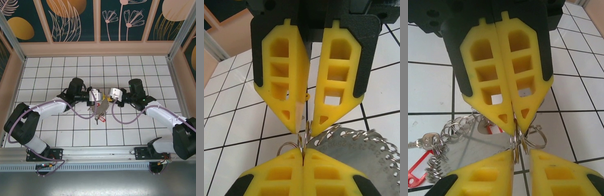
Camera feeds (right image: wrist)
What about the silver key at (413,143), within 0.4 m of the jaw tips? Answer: Yep
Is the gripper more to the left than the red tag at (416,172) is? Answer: Nope
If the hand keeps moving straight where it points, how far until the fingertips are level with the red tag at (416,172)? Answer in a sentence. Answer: The axial distance from the jaws to the red tag at (416,172) is 6.8 cm.
